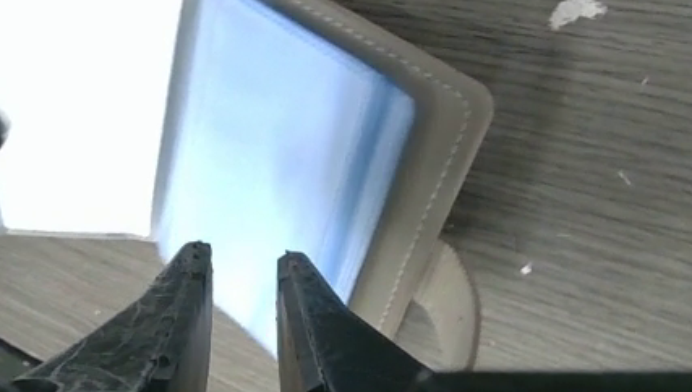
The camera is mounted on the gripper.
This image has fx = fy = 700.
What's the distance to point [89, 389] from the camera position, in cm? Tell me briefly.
The estimated depth of point [89, 389] from the camera is 7.2 cm.
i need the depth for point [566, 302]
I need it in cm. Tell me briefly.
Point [566, 302] is at a depth of 17.7 cm.
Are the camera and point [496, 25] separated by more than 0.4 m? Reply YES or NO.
NO.
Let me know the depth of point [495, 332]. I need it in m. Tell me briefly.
The estimated depth of point [495, 332] from the camera is 0.190 m.
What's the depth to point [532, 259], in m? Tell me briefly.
The range from the camera to point [532, 259] is 0.175 m.
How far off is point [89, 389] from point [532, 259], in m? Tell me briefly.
The distance of point [532, 259] from point [89, 389] is about 0.126 m.
